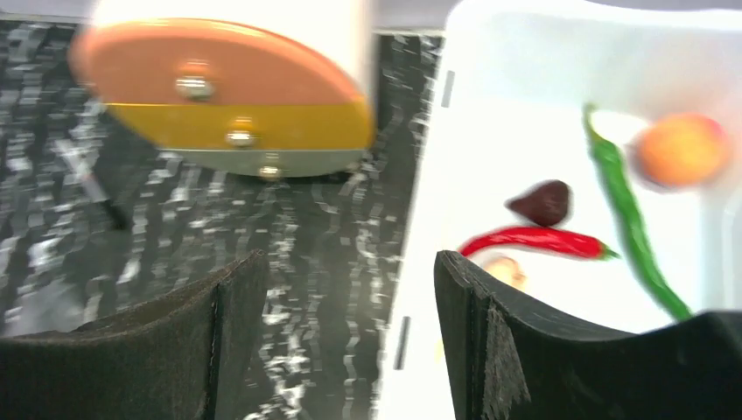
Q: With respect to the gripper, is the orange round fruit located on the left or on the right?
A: Relative to my fingers, the orange round fruit is on my right.
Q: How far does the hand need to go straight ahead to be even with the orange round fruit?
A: In the gripper's forward direction, the gap from the tips to the orange round fruit measures 0.192 m.
